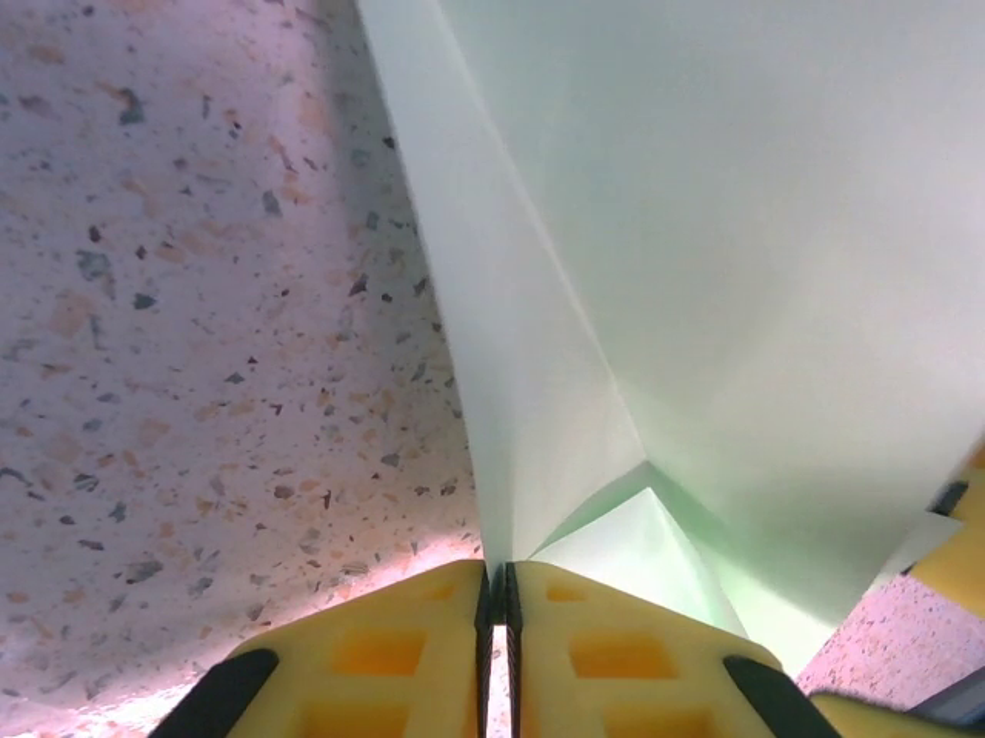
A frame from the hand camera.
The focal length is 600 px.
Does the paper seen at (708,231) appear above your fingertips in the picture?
yes
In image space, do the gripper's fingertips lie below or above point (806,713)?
above
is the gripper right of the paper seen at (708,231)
no
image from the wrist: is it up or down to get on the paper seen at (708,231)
up
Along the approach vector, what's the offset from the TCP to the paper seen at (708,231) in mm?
43 mm
